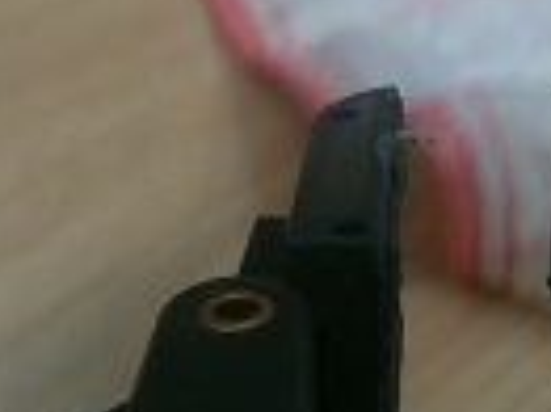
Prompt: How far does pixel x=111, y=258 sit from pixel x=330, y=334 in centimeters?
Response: Approximately 9 centimeters

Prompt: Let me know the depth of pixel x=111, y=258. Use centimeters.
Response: Approximately 16 centimeters

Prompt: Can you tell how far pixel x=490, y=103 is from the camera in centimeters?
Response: Approximately 18 centimeters

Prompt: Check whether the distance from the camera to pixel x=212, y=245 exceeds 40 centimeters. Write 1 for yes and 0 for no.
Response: 0

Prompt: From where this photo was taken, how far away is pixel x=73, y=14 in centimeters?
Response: Approximately 19 centimeters

